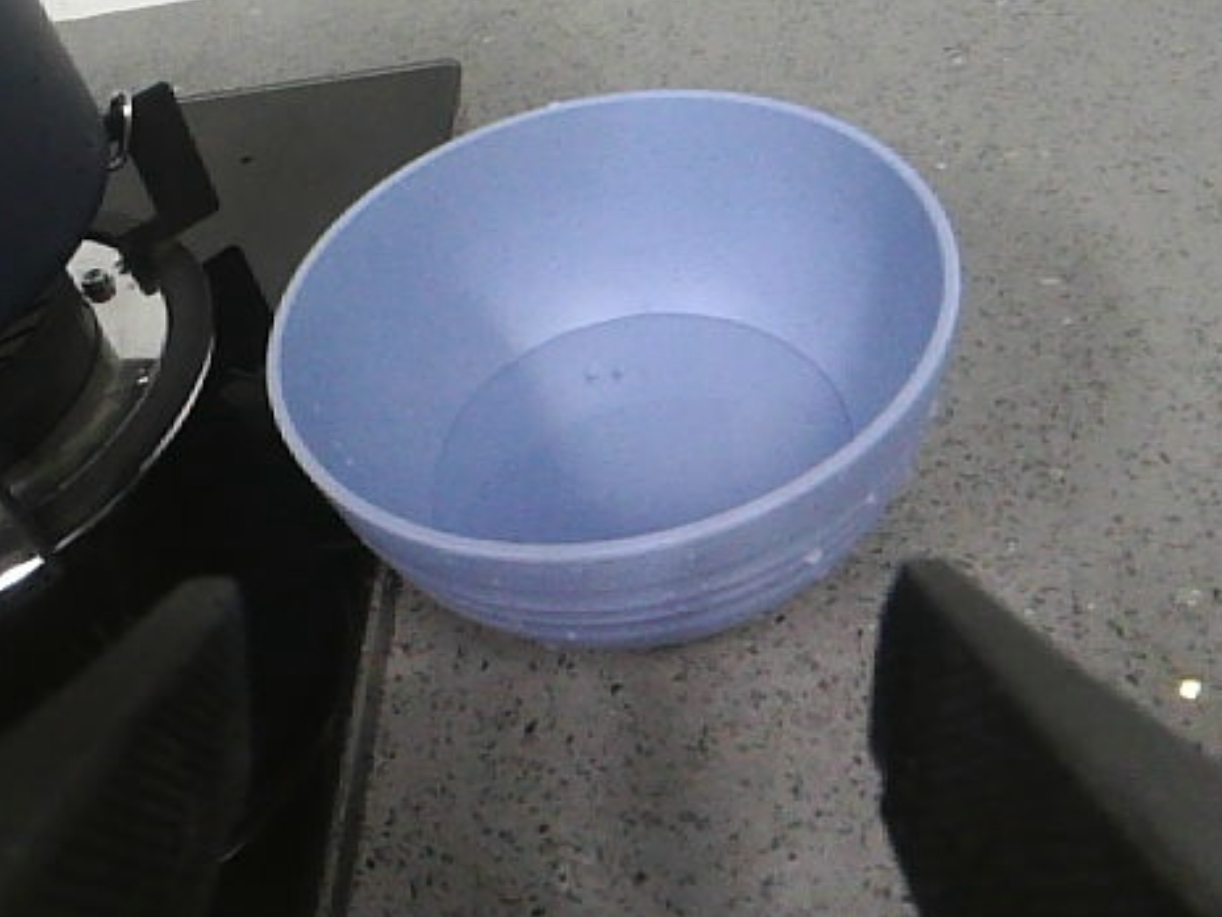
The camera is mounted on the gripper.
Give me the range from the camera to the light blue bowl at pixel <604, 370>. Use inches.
13.6
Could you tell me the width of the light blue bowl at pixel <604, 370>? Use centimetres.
13.8
